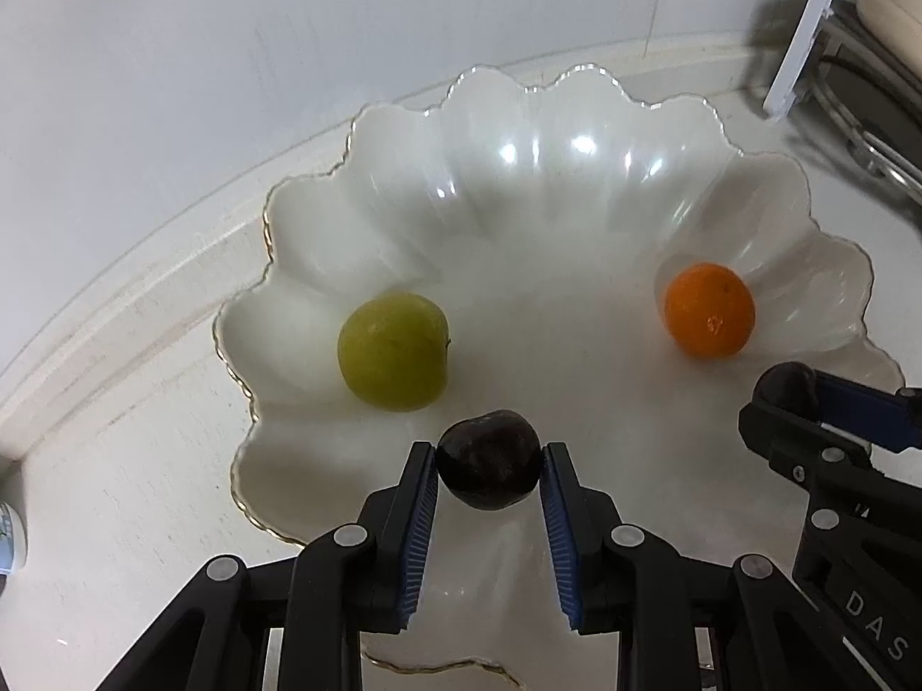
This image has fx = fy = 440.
Q1. For my lab report, what is the width of the green fruit near (392, 344)?
A1. I'd say 42 millimeters.

Q2. Distance of the orange fruit near (710, 309) from the lens?
A2. The camera is 174 millimeters from the orange fruit near (710, 309).

